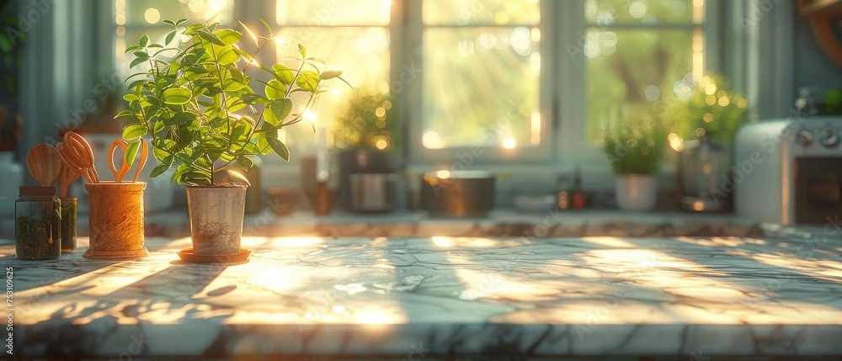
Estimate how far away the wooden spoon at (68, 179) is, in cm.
109.2
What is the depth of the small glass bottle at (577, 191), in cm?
270.7
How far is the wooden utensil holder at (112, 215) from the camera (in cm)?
104.7
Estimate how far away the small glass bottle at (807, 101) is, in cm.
246.9
